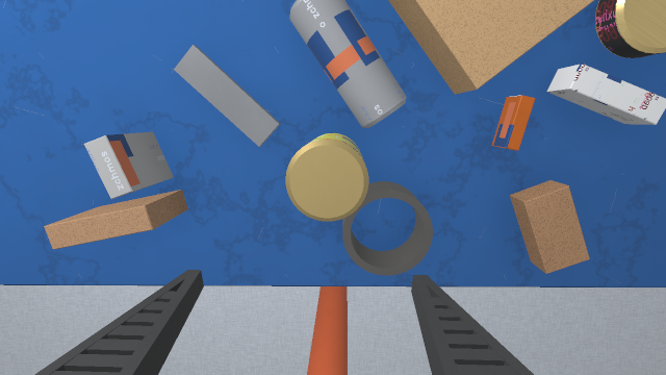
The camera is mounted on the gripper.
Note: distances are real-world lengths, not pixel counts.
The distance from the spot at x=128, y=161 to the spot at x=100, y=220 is 6.3 cm.
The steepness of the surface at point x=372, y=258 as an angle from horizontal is 89 deg.
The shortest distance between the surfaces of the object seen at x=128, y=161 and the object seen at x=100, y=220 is 1.2 cm.
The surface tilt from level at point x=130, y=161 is 90 deg.
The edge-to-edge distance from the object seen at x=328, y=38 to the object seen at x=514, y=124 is 10.8 cm.
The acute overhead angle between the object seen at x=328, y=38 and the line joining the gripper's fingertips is 54 deg.
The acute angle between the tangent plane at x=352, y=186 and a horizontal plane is 0 deg.
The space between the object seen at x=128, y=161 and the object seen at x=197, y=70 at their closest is 7.2 cm.
